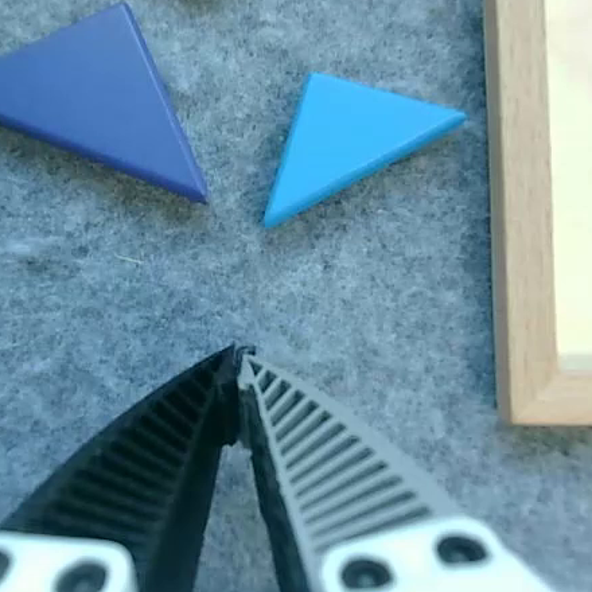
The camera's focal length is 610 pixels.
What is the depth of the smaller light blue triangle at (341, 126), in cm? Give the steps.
Actual size ≈ 2.4 cm
Edges: (314, 73), (367, 175)
Apparent size = √((367 − 314)² + (175 − 73)²) = 115 px
Depth = focal length × actual size / apparent size = 610 × 2.4 / 115 = 12.7 cm
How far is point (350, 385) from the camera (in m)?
0.131
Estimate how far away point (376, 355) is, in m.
0.131
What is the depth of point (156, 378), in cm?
13.4
